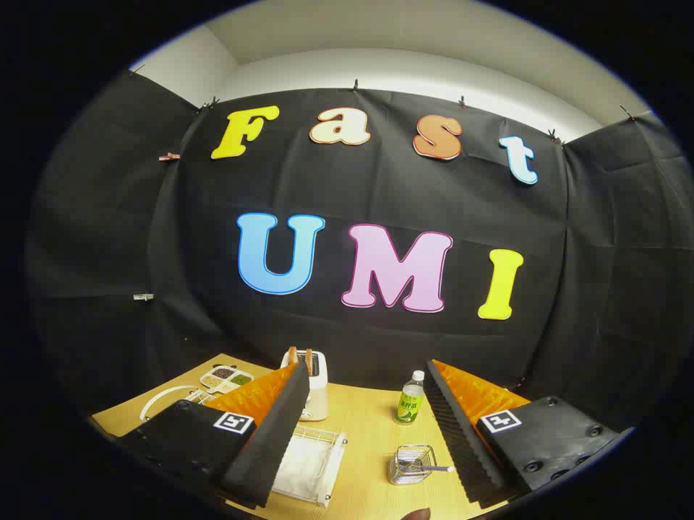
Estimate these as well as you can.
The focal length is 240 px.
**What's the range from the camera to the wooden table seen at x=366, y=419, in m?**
Close to 0.514 m.

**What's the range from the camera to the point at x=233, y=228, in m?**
Close to 0.803 m.

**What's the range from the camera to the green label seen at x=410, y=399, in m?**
Close to 0.463 m.

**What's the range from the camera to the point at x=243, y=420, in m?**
Close to 0.060 m.

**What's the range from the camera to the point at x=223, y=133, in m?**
Close to 0.818 m.

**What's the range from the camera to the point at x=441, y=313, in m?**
Close to 0.737 m.

